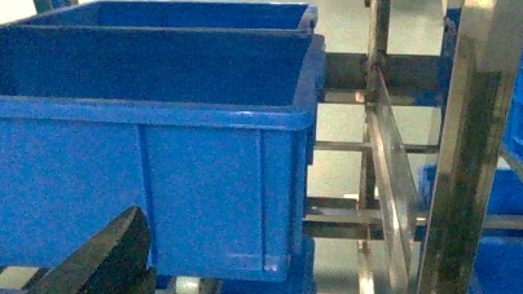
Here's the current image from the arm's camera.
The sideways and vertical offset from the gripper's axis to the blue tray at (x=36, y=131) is 247 mm to the left and 172 mm down.
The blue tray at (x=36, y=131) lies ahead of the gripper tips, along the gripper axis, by 294 mm.
